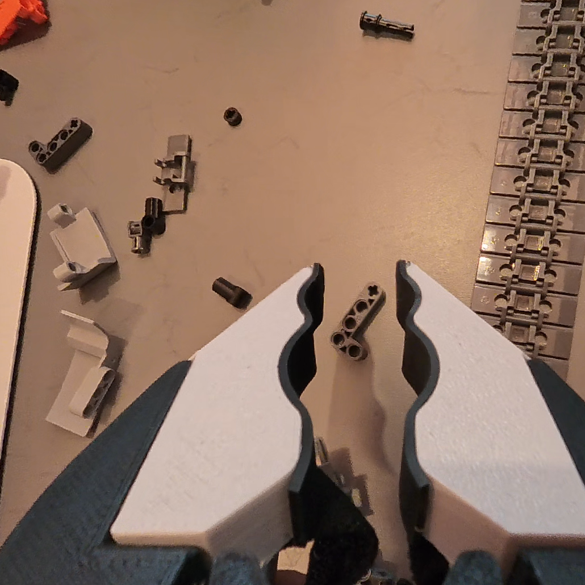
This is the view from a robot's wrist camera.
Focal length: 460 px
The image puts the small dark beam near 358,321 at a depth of 18.2 cm.
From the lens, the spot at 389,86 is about 20.4 cm away.
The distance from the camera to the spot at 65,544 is 6.5 cm.
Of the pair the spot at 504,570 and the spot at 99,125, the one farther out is the spot at 99,125.
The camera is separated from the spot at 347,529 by 14.4 cm.
